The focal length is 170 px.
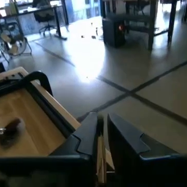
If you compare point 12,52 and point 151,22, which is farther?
point 12,52

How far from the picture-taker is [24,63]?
10.183 feet

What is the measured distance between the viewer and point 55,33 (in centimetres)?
475.4

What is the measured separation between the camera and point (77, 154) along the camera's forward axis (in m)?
0.06

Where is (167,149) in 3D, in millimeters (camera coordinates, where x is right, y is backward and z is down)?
(27, -63, 21)

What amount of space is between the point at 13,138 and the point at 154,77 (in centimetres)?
209.5

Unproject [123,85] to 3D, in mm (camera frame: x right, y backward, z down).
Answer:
(366, -2095, -106)

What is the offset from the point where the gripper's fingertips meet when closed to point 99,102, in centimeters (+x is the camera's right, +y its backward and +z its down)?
(5.0, -172.2, 8.0)

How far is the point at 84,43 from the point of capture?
12.130ft

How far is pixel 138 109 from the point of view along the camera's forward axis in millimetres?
1671

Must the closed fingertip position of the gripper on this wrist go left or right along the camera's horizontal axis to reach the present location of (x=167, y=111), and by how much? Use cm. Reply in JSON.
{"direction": "right", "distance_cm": 68.1}

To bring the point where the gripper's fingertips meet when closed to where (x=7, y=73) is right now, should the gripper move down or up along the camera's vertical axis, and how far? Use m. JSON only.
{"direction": "up", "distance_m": 0.088}

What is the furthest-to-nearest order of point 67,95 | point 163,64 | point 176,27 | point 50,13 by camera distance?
point 50,13, point 176,27, point 163,64, point 67,95

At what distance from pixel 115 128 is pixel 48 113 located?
309 millimetres

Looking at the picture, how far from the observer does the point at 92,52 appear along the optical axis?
10.387 feet

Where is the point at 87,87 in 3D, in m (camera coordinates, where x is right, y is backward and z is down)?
(-0.070, -2.123, -0.075)

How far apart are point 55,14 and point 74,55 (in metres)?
1.81

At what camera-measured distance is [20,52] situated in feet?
11.52

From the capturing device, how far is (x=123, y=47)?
10.612 ft

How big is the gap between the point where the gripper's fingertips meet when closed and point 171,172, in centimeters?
6.8

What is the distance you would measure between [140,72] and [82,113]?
42.53 inches

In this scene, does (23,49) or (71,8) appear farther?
(71,8)

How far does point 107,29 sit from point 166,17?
1.51 meters

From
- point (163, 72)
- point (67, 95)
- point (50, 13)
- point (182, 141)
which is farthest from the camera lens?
point (50, 13)

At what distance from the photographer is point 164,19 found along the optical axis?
369.5 cm

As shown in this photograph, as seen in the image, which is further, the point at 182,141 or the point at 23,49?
the point at 23,49

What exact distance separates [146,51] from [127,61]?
1.730 ft
